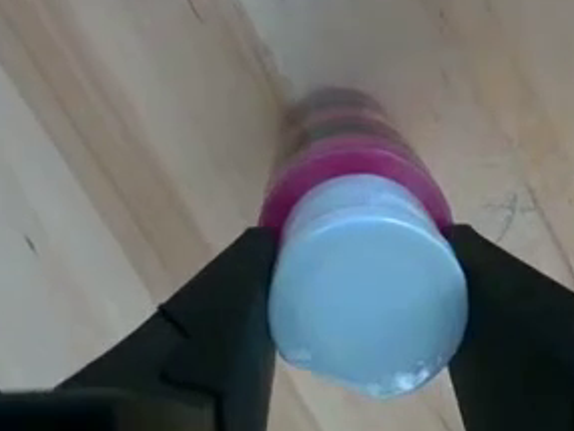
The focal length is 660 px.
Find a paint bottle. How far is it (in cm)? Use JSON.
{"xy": [366, 307], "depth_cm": 8.7}
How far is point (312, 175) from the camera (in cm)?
10.9
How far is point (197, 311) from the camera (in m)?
0.074
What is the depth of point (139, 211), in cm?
19.8
